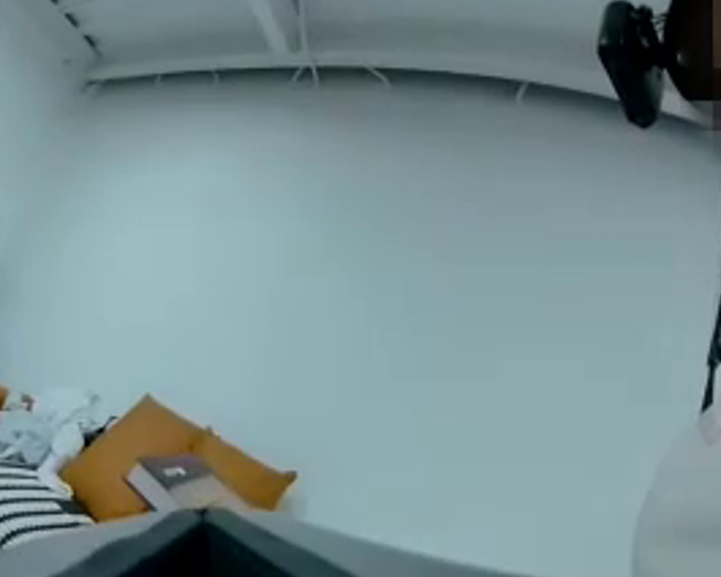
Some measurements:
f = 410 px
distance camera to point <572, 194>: 164 cm.
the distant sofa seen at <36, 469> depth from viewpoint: 102 cm.
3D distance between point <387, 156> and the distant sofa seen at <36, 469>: 194 cm.
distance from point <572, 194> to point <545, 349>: 64 cm.
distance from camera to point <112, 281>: 185 cm.
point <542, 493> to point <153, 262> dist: 188 cm.
